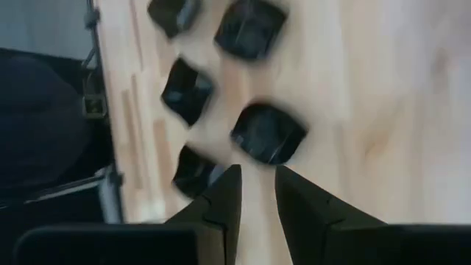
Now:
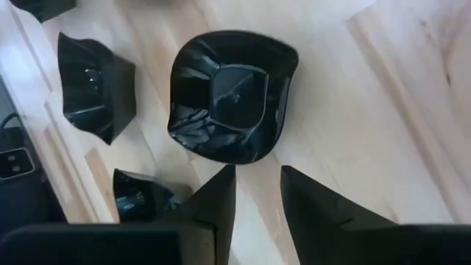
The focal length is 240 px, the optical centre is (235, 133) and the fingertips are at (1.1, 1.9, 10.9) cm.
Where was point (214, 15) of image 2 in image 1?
[275, 84]
